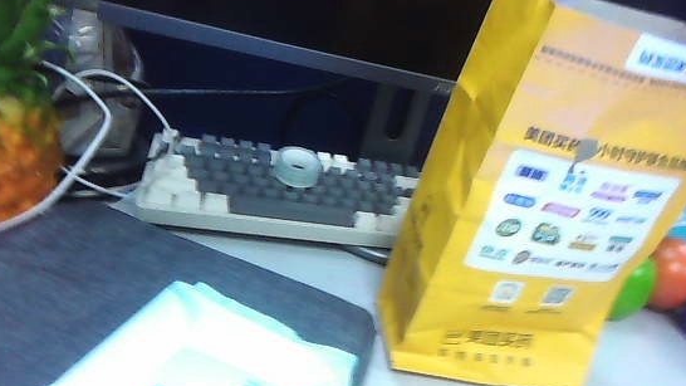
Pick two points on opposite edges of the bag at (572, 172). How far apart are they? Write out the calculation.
Actual size ≈ 27.9 cm
Edge pixels: (490, 384), (635, 10)
Size in pixels = √((635 - 490)² + (384 - 10)²) = 401 px
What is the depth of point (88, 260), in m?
0.396
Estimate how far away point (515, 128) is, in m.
0.317
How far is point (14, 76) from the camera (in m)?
0.395
